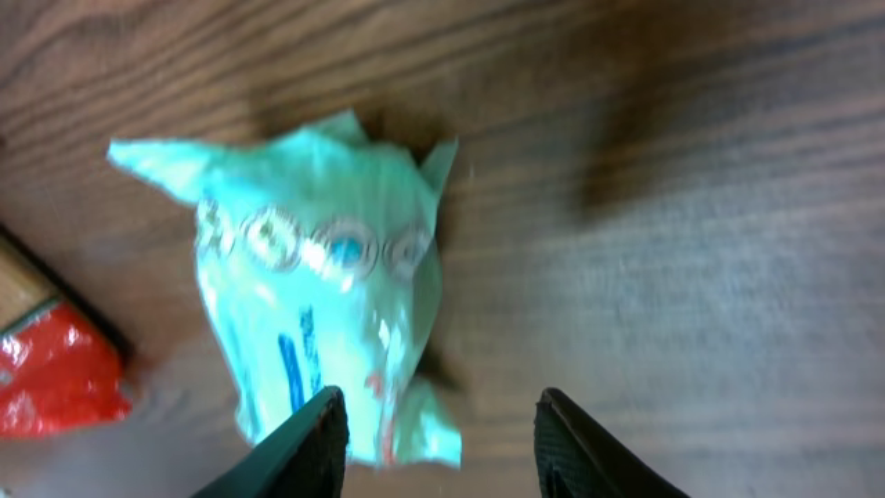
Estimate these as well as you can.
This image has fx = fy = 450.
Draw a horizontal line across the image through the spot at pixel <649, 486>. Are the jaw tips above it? Yes.
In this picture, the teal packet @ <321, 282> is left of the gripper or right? Left.
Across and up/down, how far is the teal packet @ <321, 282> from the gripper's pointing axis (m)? Left: 0.025 m, then up: 0.023 m.
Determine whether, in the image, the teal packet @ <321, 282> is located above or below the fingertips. Above.
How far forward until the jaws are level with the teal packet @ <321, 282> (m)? About 0.014 m.
